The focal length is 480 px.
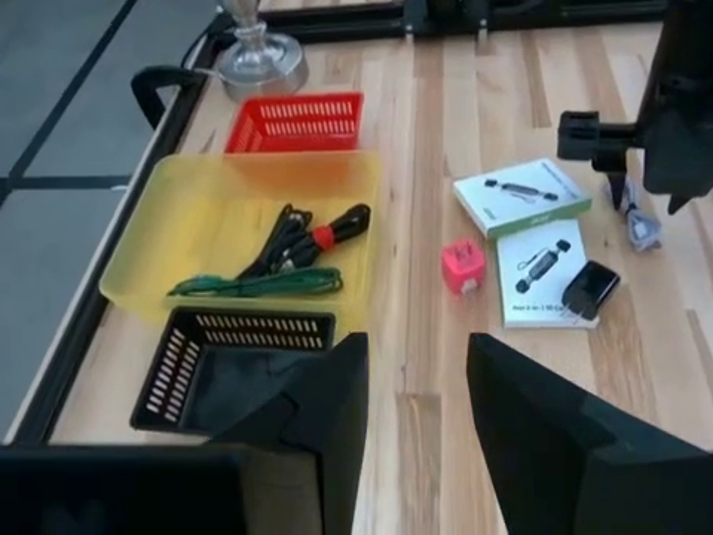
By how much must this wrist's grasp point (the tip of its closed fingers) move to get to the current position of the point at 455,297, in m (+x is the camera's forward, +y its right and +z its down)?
(0.361, 0.082, 0.010)

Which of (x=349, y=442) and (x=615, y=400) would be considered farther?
(x=615, y=400)

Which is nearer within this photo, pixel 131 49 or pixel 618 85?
pixel 618 85

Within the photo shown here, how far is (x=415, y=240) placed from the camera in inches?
20.32

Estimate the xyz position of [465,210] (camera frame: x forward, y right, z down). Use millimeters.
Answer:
(529, 121, -63)

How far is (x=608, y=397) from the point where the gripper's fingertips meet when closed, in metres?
0.357

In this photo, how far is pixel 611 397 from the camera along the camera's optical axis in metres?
0.393

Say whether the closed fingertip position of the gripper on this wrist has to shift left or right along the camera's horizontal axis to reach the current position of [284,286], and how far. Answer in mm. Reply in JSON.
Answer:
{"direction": "left", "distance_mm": 85}

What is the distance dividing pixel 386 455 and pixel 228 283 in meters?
0.221

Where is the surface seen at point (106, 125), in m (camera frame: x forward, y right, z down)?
(2.231, -1.136, -0.645)

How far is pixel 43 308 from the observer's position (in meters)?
1.664

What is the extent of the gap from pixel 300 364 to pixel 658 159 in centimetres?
34.7

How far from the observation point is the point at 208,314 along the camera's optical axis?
17.37 inches

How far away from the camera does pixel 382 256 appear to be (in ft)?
1.677

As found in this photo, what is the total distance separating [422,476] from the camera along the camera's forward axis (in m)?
0.382

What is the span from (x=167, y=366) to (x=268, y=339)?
3.53 inches

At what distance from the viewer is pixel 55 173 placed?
6.830 feet

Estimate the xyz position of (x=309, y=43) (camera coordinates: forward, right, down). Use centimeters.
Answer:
(76.1, -7.3, -35.1)

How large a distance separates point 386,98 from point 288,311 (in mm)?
372

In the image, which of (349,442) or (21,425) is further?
(21,425)

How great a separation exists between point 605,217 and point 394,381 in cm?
28.3

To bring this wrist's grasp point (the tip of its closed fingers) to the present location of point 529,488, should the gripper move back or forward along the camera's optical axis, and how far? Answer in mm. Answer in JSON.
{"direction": "back", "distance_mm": 37}

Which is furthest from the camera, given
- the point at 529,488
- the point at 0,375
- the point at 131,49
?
the point at 131,49

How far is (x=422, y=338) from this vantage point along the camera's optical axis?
45.0 centimetres

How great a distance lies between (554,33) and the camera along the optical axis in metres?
0.692

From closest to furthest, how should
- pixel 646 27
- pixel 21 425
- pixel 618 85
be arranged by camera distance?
1. pixel 21 425
2. pixel 618 85
3. pixel 646 27

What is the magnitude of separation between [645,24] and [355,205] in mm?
528
